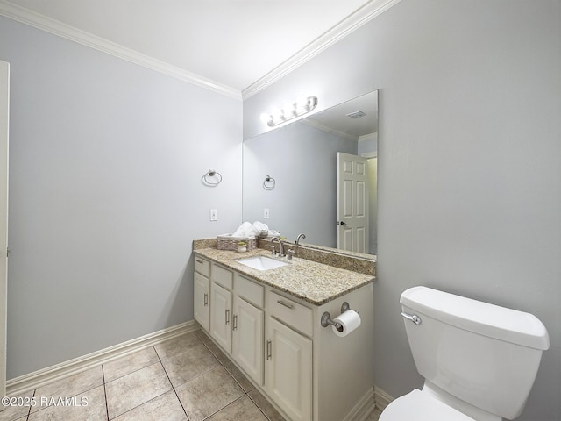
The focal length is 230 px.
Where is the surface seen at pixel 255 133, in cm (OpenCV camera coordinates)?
(-26, -80, 238)

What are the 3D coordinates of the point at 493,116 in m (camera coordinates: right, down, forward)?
(0.95, -0.42, 1.02)

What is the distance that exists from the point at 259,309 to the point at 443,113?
4.82ft

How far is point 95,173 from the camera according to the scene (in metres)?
1.71

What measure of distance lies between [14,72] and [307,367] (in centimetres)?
247

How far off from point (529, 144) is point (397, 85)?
2.24 feet

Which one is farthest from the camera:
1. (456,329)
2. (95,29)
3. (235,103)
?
(235,103)

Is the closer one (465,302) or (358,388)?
(465,302)

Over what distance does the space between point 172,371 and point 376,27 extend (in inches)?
106

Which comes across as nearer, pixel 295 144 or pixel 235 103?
pixel 295 144

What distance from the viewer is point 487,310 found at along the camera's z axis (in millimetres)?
932

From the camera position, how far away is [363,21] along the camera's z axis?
4.77 feet

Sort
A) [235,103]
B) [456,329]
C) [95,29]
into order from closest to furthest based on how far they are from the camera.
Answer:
1. [456,329]
2. [95,29]
3. [235,103]

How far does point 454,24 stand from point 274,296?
1661 mm

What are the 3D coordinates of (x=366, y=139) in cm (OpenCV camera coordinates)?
(56, -46, 147)

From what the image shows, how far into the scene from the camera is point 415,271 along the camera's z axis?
126 centimetres

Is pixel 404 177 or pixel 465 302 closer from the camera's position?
pixel 465 302

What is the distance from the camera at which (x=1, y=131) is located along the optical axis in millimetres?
1325

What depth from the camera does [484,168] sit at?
104cm

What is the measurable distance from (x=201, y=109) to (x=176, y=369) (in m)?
2.24

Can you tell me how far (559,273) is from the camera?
2.91ft

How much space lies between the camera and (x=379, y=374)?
1.42 m

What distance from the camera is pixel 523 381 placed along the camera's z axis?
0.79 m
